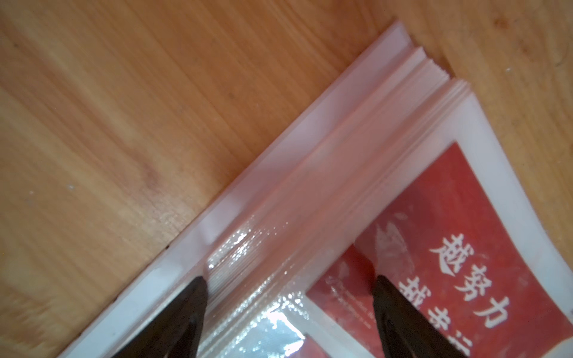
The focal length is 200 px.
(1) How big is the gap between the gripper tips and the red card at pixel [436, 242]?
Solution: 7.4 centimeters
